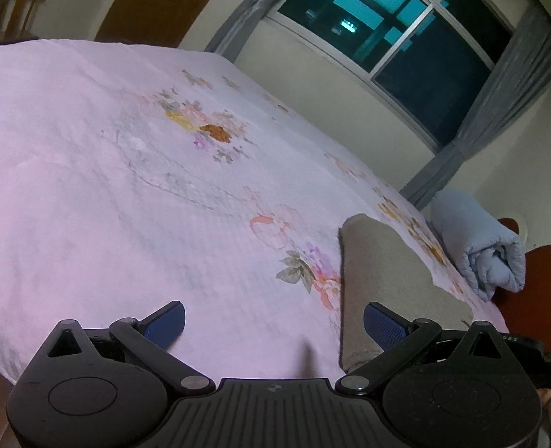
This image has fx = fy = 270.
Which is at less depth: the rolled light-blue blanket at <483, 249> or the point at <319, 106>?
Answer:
the rolled light-blue blanket at <483, 249>
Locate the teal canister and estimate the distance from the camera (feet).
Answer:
not in this picture
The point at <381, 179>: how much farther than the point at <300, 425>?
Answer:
4.0 feet
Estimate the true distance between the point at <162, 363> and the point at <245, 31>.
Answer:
6.0 feet
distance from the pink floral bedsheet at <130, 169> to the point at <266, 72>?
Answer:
5.4 feet
